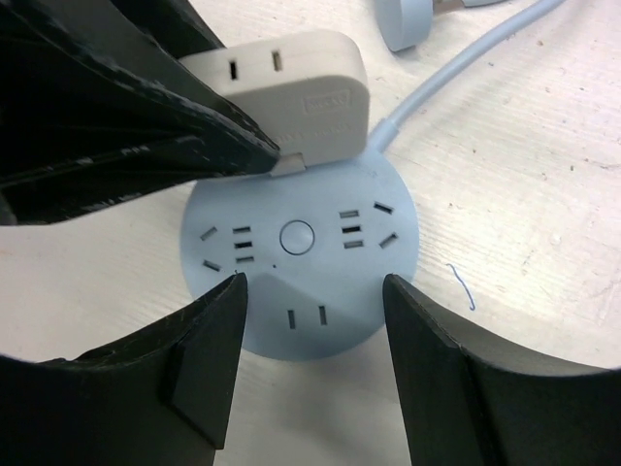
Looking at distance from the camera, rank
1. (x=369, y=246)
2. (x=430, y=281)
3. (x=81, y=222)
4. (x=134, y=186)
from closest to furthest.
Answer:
(x=134, y=186), (x=369, y=246), (x=430, y=281), (x=81, y=222)

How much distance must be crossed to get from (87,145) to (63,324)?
141 mm

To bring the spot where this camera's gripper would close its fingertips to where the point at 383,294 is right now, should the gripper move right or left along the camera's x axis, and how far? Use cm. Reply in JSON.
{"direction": "right", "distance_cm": 2.7}

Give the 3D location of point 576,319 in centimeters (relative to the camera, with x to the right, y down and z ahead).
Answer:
(11.6, 3.6, 16.9)

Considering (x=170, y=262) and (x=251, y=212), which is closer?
(x=251, y=212)

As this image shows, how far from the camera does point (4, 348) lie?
0.638 ft

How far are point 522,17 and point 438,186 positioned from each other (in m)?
0.097

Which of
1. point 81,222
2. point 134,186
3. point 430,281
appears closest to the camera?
point 134,186

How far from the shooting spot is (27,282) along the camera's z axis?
20.0 centimetres

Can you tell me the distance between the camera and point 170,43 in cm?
10.7

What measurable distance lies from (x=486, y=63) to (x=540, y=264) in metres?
0.105

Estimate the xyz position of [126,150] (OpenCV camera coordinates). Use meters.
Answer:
(-0.050, -0.023, 0.099)

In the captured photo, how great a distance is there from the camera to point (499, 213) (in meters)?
0.181

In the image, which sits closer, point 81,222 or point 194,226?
point 194,226

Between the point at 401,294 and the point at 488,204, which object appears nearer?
the point at 401,294

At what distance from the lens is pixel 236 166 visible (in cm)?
12.7

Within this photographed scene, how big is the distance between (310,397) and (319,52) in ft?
0.468

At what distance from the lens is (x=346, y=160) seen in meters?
0.160

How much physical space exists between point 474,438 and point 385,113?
0.538ft

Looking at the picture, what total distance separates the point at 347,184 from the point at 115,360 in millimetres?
112

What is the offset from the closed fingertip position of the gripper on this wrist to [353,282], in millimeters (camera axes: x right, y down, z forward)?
(15, -1, 3)

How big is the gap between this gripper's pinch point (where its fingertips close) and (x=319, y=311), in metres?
0.011

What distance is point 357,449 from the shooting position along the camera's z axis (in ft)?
0.555

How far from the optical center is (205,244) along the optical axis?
6.41 inches

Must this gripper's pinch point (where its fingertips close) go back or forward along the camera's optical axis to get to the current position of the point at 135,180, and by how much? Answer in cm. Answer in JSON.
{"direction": "back", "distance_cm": 3.4}

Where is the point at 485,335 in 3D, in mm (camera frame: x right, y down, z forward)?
(39, 22, 88)

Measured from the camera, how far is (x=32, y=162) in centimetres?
8.7
